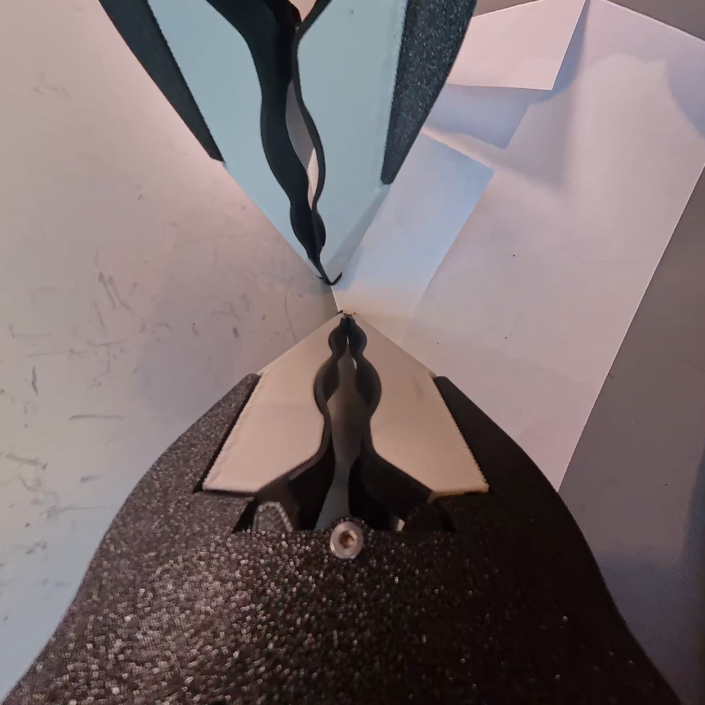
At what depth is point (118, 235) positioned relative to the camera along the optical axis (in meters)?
0.162

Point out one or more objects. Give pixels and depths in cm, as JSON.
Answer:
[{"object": "white paper sheet", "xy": [534, 305], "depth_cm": 15.3}]

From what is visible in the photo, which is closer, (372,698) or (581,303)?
(372,698)

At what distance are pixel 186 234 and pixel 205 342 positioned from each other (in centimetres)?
6.1

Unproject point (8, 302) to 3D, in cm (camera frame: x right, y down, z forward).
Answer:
(-18.2, -2.6, 15.7)

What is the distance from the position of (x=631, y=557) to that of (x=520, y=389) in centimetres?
8.8

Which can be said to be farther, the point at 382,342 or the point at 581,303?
the point at 581,303

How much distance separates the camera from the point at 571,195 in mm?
161

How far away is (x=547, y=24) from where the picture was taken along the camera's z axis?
0.575ft

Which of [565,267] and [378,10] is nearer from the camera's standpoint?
[378,10]

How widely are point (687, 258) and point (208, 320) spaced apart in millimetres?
253

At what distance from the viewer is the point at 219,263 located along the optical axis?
0.159 metres

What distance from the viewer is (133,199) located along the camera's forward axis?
0.540 feet

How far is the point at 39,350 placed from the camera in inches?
6.04

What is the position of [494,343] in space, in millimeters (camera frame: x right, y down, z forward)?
(72, -4, 151)

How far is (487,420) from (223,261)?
0.148 metres

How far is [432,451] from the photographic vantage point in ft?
0.239

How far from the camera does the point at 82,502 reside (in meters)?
0.142
